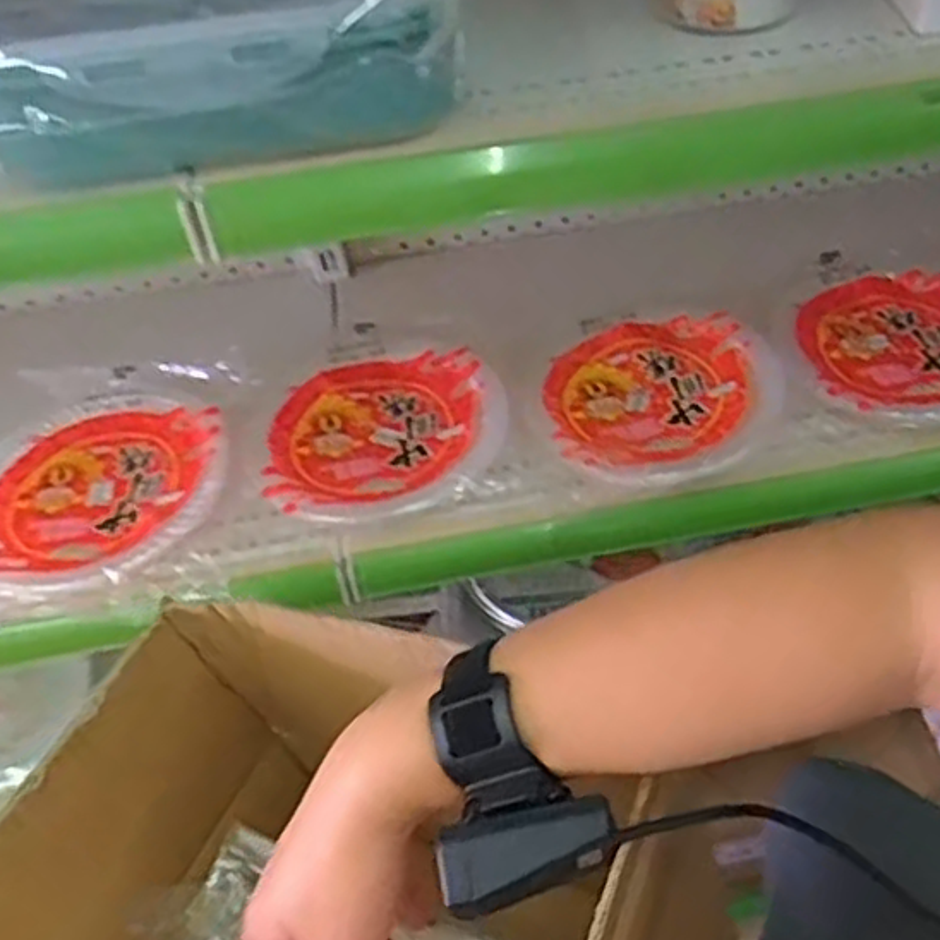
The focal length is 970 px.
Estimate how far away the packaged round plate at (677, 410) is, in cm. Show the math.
Opposite edges: (540, 395), (783, 395)
True span: about 17.7 cm
Apparent span = 783 - 540 = 243 px
Distance from the camera = focal length * true span / apparent span = 970 * 17.7 / 243 = 70.7 cm
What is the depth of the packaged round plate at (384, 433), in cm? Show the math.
Opposite edges: (267, 455), (507, 414)
True span: about 17.5 cm
Apparent span = sqrt((507 - 267)^2 + (455 - 414)^2) = 243 px
Distance from the camera = focal length * true span / apparent span = 970 * 17.5 / 243 = 69.9 cm
